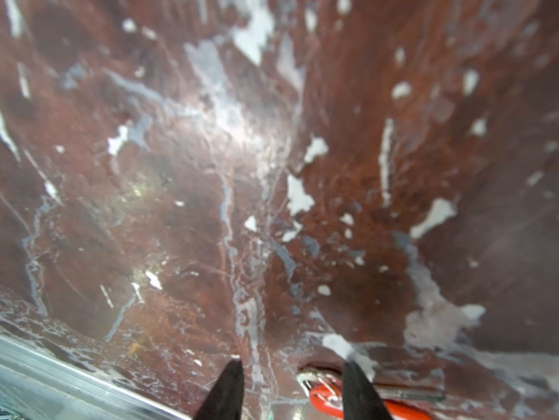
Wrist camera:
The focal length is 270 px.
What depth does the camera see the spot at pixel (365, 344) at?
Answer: approximately 8.4 centimeters
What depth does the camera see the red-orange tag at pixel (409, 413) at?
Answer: approximately 9.8 centimeters
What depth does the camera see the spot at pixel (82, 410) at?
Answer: approximately 26.9 centimeters
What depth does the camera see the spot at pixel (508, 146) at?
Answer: approximately 4.3 centimeters
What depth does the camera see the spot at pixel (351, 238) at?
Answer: approximately 6.3 centimeters
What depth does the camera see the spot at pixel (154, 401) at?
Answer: approximately 19.4 centimeters
